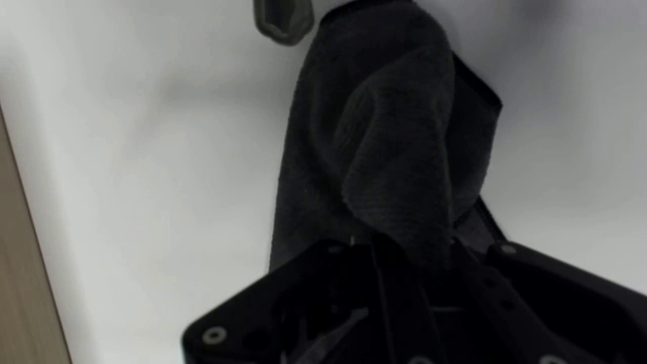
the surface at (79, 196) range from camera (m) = 0.186
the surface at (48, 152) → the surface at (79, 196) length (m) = 0.025
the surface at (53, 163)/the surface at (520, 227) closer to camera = surface at (53, 163)
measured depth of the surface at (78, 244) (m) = 0.193
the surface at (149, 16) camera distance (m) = 0.165
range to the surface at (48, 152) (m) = 0.179
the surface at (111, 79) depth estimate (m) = 0.171
